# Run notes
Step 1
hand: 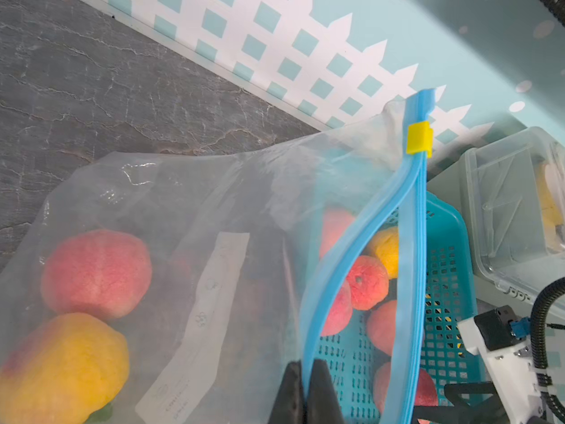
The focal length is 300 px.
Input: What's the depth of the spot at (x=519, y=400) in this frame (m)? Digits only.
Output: 0.237
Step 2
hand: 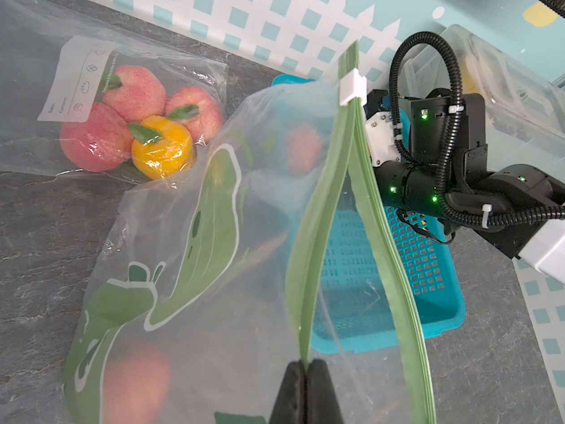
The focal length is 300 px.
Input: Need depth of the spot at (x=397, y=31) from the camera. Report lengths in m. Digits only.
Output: 0.570
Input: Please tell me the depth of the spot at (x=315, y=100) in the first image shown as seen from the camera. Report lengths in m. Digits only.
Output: 0.515
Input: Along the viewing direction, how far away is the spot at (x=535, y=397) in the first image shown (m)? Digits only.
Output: 0.236
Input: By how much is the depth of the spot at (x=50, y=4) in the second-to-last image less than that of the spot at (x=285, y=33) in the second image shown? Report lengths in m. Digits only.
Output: 0.191
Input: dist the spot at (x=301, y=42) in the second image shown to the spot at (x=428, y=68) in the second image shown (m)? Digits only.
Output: 0.246
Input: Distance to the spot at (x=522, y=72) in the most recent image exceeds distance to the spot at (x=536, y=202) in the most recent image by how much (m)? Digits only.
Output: 0.312
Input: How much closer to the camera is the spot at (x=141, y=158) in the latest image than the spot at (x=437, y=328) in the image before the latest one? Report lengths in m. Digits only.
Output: 0.070
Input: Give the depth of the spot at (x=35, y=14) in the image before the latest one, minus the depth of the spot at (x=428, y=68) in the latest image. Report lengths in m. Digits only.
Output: -0.167
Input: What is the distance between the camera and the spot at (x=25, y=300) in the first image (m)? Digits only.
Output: 0.277
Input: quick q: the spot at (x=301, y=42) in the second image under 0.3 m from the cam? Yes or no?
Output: No
